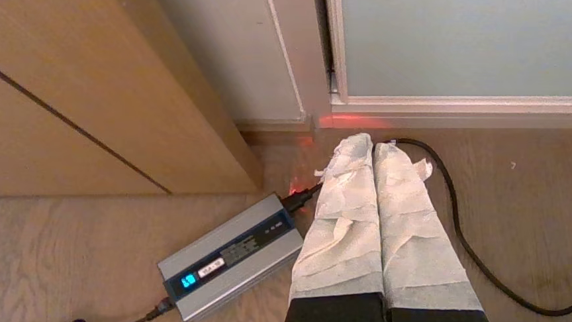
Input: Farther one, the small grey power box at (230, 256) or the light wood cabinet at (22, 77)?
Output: small grey power box
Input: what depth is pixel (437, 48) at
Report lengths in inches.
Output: 22.8
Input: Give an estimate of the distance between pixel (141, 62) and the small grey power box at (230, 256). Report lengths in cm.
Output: 37.2
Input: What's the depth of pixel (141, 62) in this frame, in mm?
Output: 397
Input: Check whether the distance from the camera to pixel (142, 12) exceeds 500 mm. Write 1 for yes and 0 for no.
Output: 0
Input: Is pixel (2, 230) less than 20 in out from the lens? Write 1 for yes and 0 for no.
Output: 0
